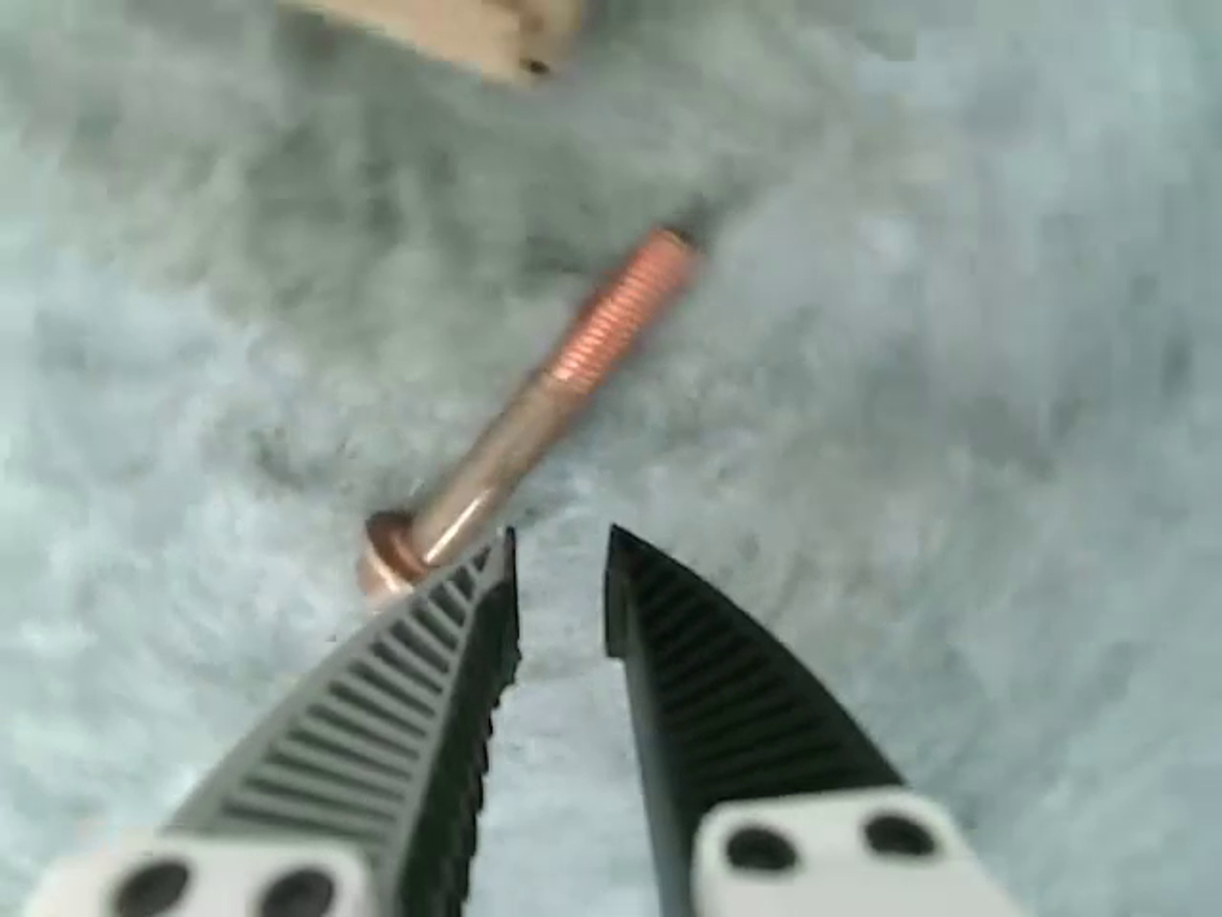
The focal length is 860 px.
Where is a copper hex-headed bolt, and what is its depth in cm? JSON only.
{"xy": [417, 543], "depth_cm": 15.1}
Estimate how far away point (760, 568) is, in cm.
15.1
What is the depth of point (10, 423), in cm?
15.2
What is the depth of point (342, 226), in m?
0.137
